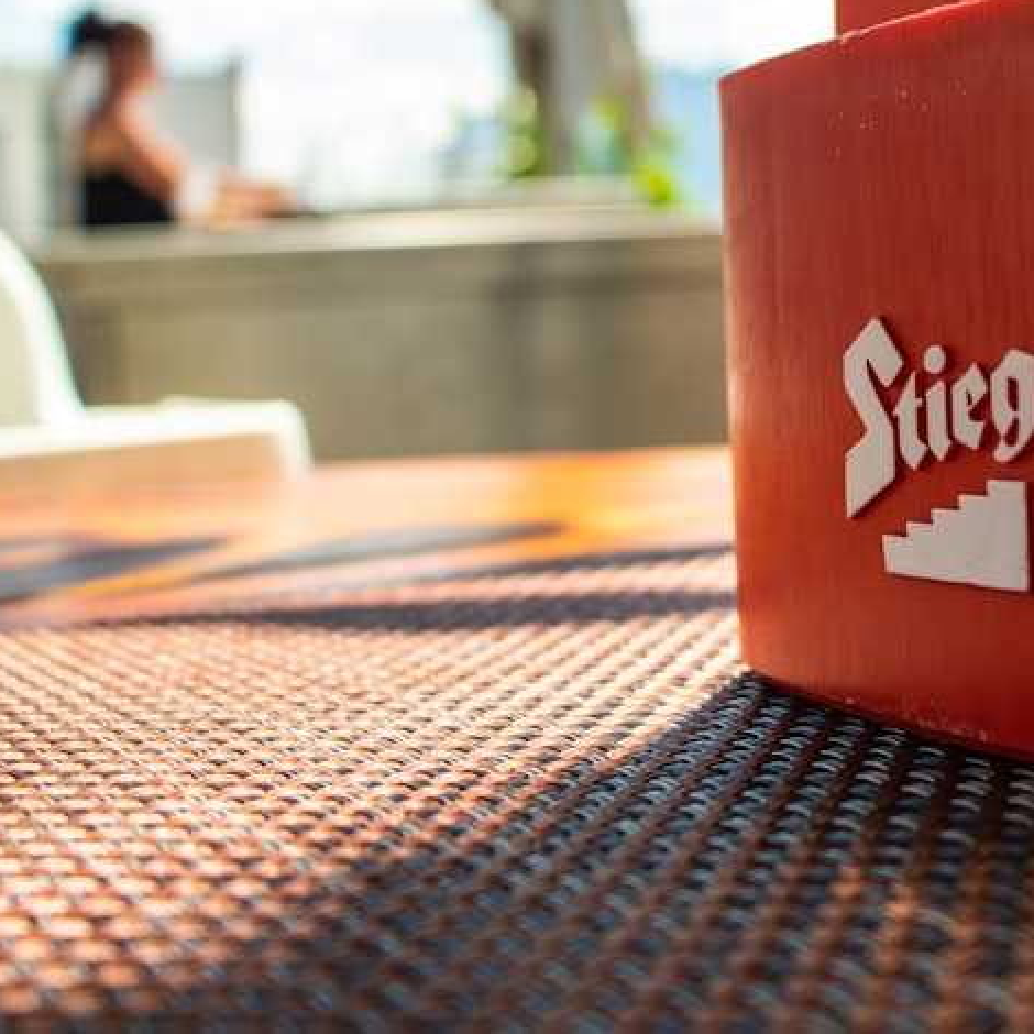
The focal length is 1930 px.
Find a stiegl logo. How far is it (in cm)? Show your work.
Position in the image: (949, 430)
Edge pixels: (944, 579), (949, 353)
Apparent span = sqrt((949 - 944)**2 + (579 - 353)**2) = 226 px
Physical span ~ 2.8 cm
Distance = focal length * physical span / apparent span = 1930 * 2.8 / 226 = 23.9 cm
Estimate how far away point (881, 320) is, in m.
0.240
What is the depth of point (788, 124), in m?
0.244
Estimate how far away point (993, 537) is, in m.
0.236
